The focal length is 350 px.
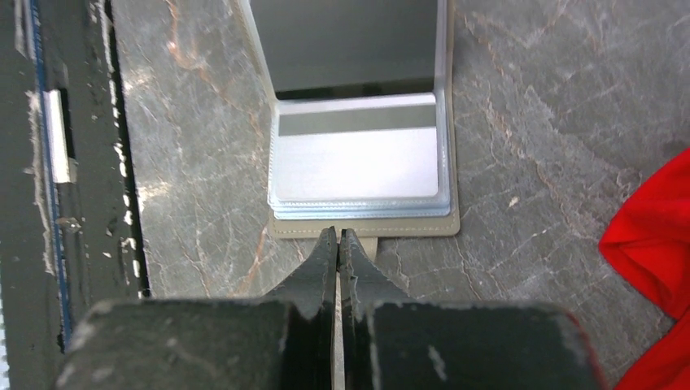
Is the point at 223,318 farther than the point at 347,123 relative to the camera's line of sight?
No

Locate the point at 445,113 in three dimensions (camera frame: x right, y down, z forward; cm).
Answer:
(5.4, -4.4, 18.5)

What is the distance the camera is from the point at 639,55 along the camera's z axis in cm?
17.1

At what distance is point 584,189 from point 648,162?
0.030 m

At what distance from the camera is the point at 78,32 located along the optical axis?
25.4cm

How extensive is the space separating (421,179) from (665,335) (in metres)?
0.130

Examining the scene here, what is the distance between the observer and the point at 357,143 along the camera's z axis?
188 millimetres

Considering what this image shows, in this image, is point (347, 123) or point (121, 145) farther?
point (121, 145)

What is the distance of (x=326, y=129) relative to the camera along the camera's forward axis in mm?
193

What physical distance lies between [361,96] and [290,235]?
0.088 m

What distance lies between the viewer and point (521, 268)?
176 mm

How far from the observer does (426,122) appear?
18.2 cm

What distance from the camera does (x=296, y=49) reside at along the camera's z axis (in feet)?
0.602

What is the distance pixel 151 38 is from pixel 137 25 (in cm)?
1.6

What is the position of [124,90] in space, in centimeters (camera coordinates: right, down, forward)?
(-15.2, -7.3, 24.1)

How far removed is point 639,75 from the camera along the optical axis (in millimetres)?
170

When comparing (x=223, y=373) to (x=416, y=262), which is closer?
(x=223, y=373)

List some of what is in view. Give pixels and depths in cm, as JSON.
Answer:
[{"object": "pale credit card", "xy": [358, 154], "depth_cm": 18.8}]
